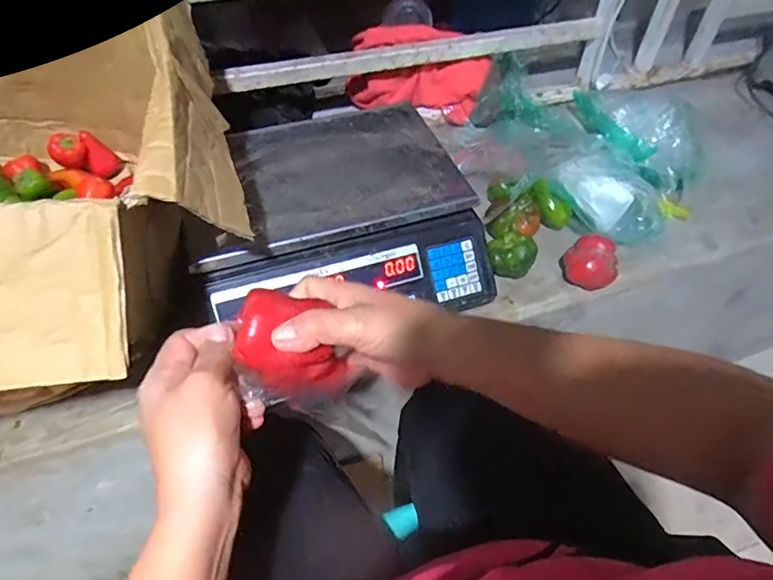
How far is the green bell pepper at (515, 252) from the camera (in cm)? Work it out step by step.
Edge pixels: (488, 254), (537, 254)
True size ≈ 6.4 cm
Apparent size = 537 − 488 = 49 px
Focal length ≈ 510 px
Distance = focal length × true size ÷ apparent size = 510 × 6.4 ÷ 49 = 66.6 cm
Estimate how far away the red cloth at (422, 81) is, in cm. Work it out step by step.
Edge pixels: (351, 40), (492, 65)
True size ≈ 23.0 cm
Apparent size = √((492 − 351)² + (65 − 40)²) = 143 px
Distance = focal length × true size ÷ apparent size = 510 × 23.0 ÷ 143 = 82.0 cm
